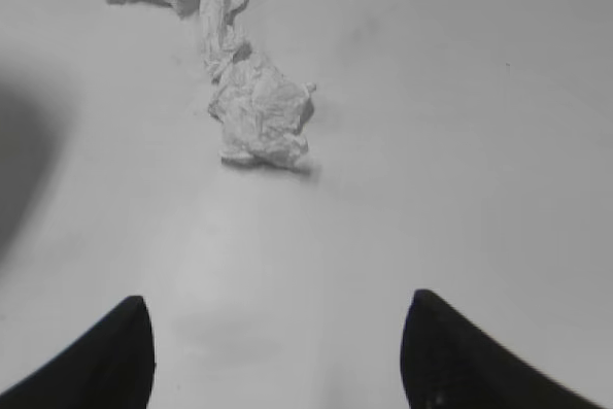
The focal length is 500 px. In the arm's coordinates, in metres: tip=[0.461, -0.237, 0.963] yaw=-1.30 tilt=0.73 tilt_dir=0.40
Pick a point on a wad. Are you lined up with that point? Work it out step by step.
Wad: at (260, 114)
Going straight down, the gripper lands at: (312, 363)
Gap right in the image ≈ -0.030 m
Gap up in the image ≈ 0.159 m
Image right, in the arm's axes = (cos(yaw), sin(yaw)) = (cos(-1.30), sin(-1.30)) = (0.267, -0.964)
Image up, in the arm's axes = (-sin(yaw), cos(yaw)) = (0.964, 0.267)
Move = gap right * image right + gap up * image up = -0.030 * (0.267, -0.964) + 0.159 * (0.964, 0.267) = (0.145, 0.071) m
Target = tip + move = (0.461, -0.237) + (0.145, 0.071) = (0.606, -0.166) m
Length of the move = sqrt(0.145^2 + 0.071^2) = 0.161 m
Lined up (within 0.02 m)? 0.161 >= 0.02, so no
